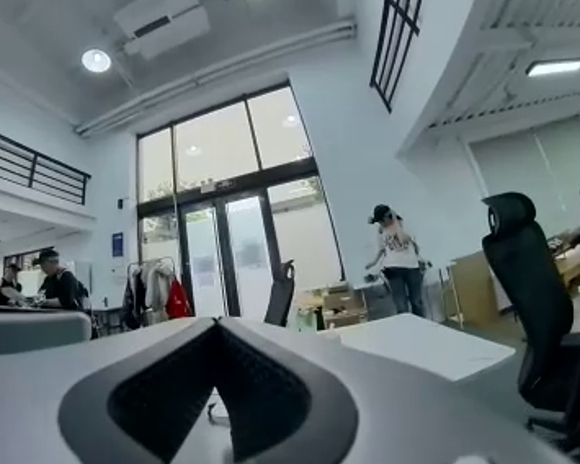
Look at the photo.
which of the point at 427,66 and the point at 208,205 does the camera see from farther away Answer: point at 208,205
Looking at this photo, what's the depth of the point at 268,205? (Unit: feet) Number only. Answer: 13.1
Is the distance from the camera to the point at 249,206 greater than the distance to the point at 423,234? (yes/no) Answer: Yes.
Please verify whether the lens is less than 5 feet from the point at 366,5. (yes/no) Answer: No.
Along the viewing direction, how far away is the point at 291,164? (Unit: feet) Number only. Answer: 13.0
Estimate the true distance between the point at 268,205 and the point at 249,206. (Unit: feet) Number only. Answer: 1.1
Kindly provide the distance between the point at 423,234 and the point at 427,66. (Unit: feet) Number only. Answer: 6.8
